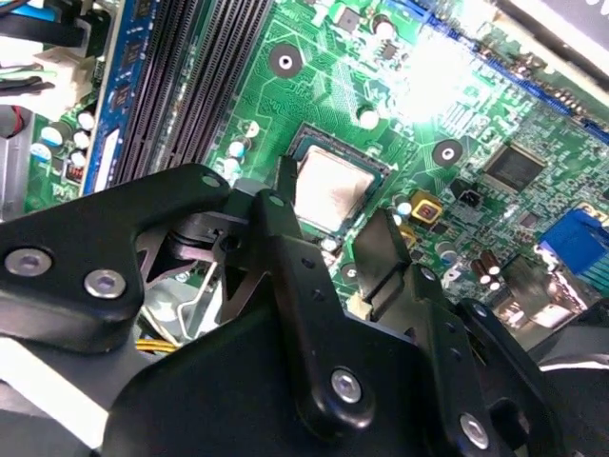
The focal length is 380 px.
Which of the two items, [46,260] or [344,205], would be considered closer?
[46,260]

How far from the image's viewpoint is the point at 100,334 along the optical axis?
61mm

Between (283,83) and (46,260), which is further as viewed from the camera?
(283,83)

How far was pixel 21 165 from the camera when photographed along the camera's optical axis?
17.1 cm

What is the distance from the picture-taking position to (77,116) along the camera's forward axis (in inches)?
5.46

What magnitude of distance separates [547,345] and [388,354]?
0.323ft

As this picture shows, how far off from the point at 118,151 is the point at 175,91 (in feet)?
0.107

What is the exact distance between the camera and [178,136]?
151 mm

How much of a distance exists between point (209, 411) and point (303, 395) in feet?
0.049

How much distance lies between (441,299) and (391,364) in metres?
0.040

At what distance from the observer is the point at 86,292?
0.061 meters

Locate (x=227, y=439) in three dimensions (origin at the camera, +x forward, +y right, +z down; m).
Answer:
(0.053, -0.011, 0.030)

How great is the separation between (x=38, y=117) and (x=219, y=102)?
0.246ft

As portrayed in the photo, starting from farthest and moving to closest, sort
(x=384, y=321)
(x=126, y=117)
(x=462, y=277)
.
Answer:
1. (x=462, y=277)
2. (x=126, y=117)
3. (x=384, y=321)

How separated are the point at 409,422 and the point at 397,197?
4.39 inches

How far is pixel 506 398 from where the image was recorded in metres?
0.098

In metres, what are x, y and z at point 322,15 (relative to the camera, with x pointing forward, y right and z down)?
(0.128, 0.006, -0.072)

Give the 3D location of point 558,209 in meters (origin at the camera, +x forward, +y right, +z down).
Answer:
(0.170, 0.116, -0.008)

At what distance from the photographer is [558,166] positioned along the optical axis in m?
0.158

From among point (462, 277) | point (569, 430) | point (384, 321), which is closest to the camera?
point (569, 430)

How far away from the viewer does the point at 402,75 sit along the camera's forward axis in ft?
0.455

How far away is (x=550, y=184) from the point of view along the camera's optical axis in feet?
0.535

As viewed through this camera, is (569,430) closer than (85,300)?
No
